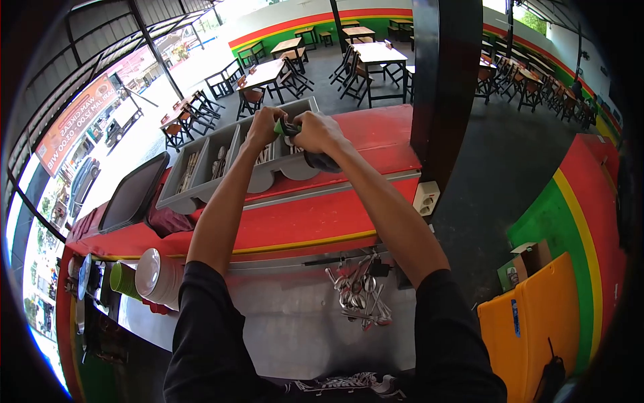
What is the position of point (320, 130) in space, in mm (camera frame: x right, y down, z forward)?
(1, -124, 345)

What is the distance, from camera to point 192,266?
239 millimetres

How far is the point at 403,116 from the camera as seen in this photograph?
558 mm

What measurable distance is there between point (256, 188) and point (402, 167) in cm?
34.8

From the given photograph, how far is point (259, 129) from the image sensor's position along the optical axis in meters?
0.383

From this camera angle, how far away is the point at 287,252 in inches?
29.97

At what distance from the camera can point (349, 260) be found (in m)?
0.755

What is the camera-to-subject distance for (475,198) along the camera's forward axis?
149.5cm

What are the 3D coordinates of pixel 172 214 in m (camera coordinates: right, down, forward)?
(-0.465, 0.038, 0.527)

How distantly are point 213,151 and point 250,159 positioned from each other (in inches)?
12.23

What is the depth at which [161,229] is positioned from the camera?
571 mm

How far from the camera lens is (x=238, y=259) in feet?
2.659

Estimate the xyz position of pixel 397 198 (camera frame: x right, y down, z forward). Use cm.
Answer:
(10.8, -0.5, 27.2)

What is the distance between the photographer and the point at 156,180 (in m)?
0.635

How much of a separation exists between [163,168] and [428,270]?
97.1cm
